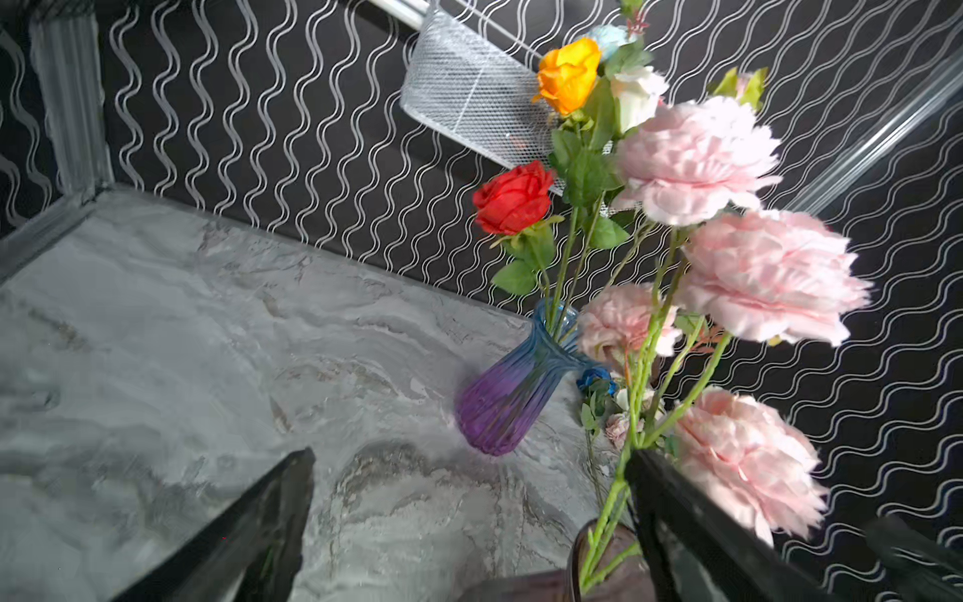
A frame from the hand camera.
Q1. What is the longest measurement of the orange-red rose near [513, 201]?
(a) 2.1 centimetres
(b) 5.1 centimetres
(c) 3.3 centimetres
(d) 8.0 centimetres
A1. d

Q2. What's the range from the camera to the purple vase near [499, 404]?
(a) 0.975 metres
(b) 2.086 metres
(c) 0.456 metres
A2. c

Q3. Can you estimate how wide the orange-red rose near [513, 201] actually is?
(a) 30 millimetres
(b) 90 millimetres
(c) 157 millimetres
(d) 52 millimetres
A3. d

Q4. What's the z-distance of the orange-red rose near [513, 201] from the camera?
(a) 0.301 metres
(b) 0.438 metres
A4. a

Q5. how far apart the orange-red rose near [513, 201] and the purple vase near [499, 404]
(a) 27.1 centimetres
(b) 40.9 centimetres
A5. a

